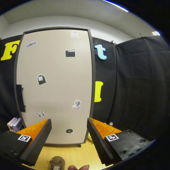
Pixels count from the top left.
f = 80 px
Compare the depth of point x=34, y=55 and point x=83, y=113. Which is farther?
Point x=83, y=113

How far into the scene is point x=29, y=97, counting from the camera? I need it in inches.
10.4 in

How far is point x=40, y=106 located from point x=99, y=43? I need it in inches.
39.8 in

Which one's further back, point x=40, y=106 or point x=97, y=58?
Point x=97, y=58

